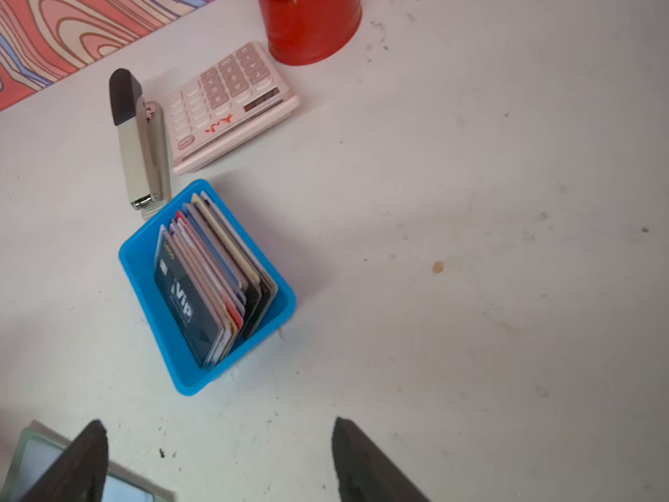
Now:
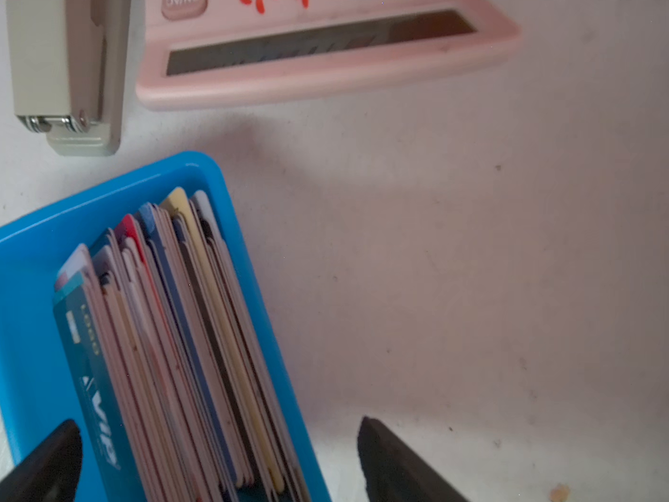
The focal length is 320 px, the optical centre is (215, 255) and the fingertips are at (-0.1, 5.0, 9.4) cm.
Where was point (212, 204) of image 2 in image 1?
[208, 194]
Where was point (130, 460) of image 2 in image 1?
[196, 295]
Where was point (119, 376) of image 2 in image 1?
[184, 264]
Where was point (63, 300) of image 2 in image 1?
[158, 257]
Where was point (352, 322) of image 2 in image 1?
[297, 233]
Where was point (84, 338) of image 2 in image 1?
[169, 263]
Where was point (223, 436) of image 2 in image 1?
[230, 270]
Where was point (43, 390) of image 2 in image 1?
[157, 302]
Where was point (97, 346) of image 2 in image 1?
[174, 256]
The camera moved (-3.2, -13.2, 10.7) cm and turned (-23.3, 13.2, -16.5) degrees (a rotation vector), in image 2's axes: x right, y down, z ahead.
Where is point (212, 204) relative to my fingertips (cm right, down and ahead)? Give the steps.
Match in image 1: (208, 194)
Lens distortion: small
Corrected for the turn = (208, 194) rotated by (23.3, -13.2, 16.5) degrees = (168, 24)
Parallax in y = 24 − 204 = -180 px
Pixels from centre = 24 − 255 = -231 px
Depth = (focal length × move down − pixels from centre × move ahead) / parallax = (320 × (-13.2) − (-231) × 10.7) / (-180) = (-4224 − (-2471.7)) / (-180) = -1752.3 / (-180) = 9.7 cm
Right of the camera = (x − centre x) × depth / focal length = (212 − 215) × 9.7 / 320 = -0.1 cm
Down from the camera = (y − centre y) × depth / focal length = (204 − 255) × 9.7 / 320 = -1.5 cm
Offset = (right, down, depth) − fingertips = (-0.1, -1.5, 9.7) − (-0.1, 5.0, 9.4) = (0.0, -6.5, 0.3) cm
Between the fingers? no
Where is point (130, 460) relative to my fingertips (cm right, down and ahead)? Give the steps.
Match in image 1: (196, 295)
Lens distortion: small
Corrected for the turn = (196, 295) rotated by (23.3, -13.2, 16.5) degrees = (126, 143)
Parallax in y = 143 − 460 = -317 px
Pixels from centre = 143 − 255 = -112 px
Depth = (focal length × move down − pixels from centre × move ahead) / parallax = (320 × (-13.2) − (-112) × 10.7) / (-317) = (-4224 − (-1198.4)) / (-317) = -3025.6 / (-317) = 9.5 cm
Right of the camera ≈ -2.5 cm
Down from the camera ≈ 5.7 cm
Offset = (right, down, depth) − fingertips = (-2.5, 5.7, 9.5) − (-0.1, 5.0, 9.4) = (-2.4, 0.7, 0.1) cm
Between the fingers? maybe
